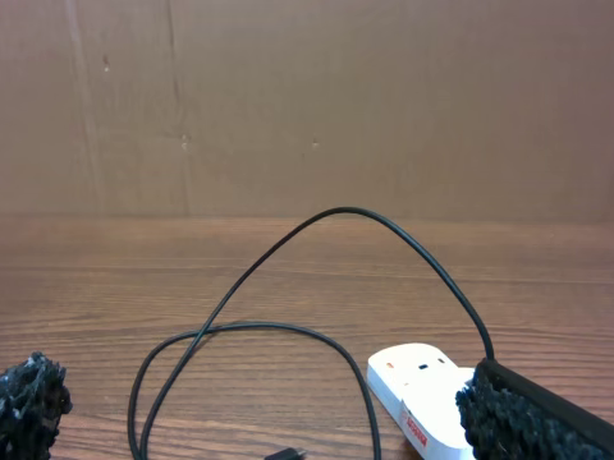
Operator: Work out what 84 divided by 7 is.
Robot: 12
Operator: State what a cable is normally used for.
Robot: Carrying power or data
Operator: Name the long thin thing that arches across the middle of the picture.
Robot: A black cable
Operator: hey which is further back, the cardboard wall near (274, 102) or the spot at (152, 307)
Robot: The farther one is the cardboard wall near (274, 102).
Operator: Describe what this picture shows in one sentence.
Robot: A black cable loops above a wooden surface beside a white plastic device, with dark, rough-textured gripper tips at the lower edges and a plain brown panel behind.
